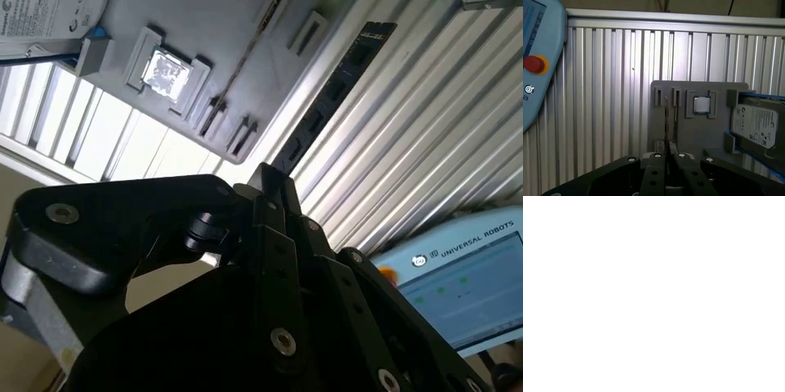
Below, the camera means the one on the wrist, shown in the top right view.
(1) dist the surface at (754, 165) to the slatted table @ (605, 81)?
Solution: 38.0 centimetres.
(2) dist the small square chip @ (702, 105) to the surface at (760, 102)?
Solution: 10.2 centimetres.
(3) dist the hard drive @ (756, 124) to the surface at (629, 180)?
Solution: 24.1 centimetres.
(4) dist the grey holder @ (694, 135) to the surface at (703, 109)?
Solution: 5.9 centimetres.
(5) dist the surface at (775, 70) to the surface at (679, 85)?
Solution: 21.1 centimetres.
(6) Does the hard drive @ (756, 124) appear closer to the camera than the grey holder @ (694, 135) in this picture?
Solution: Yes.
